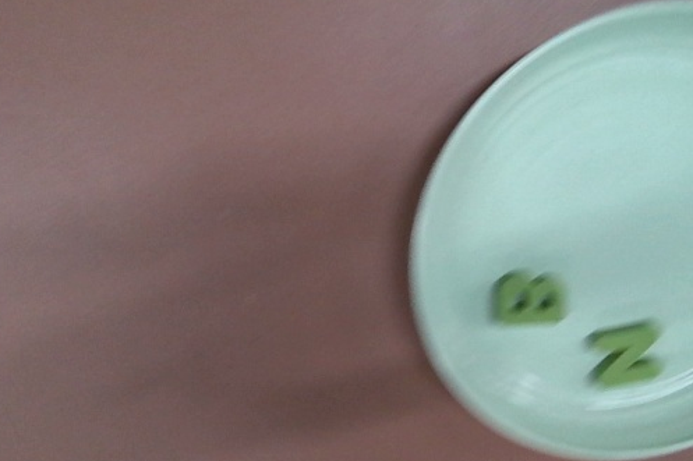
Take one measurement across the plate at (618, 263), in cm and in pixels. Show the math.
Actual size: about 19.7 cm
Edge pixels: (618, 10), (618, 458)
Apparent size = 458 - 10 = 448 px
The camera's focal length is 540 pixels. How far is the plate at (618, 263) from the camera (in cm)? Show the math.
Depth = focal length * actual size / apparent size = 540 * 19.7 / 448 = 23.7 cm
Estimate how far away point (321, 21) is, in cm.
22.1
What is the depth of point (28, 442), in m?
0.286
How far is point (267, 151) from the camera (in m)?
0.237
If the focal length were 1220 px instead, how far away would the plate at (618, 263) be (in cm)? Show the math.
Depth = focal length * actual size / apparent size = 1220 * 19.7 / 448 = 53.6 cm
